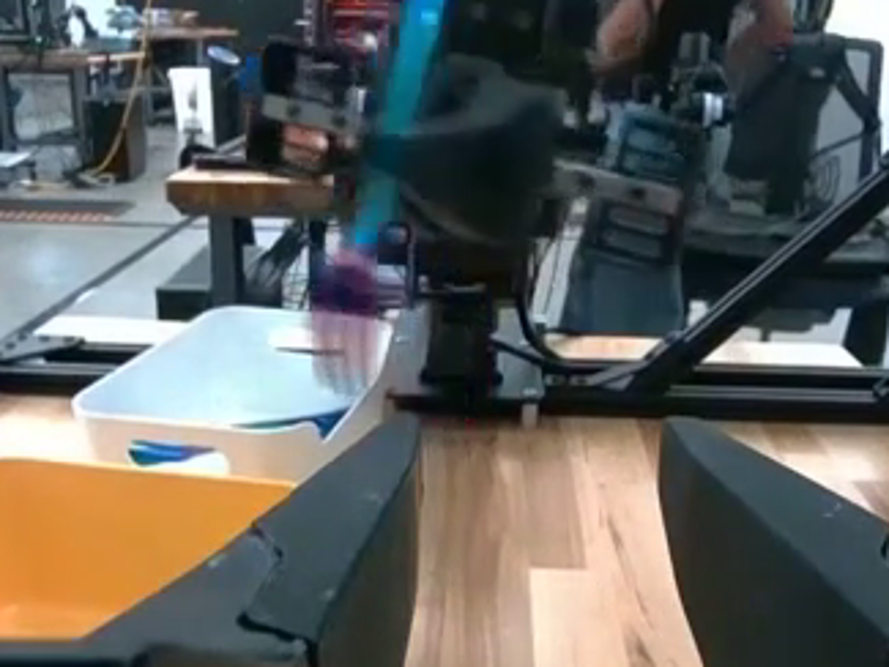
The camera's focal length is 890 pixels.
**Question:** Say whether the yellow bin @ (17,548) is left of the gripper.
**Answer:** yes

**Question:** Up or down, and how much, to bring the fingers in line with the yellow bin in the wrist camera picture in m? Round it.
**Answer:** down: 0.20

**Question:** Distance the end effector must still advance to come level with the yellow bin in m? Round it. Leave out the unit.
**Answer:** 0.27

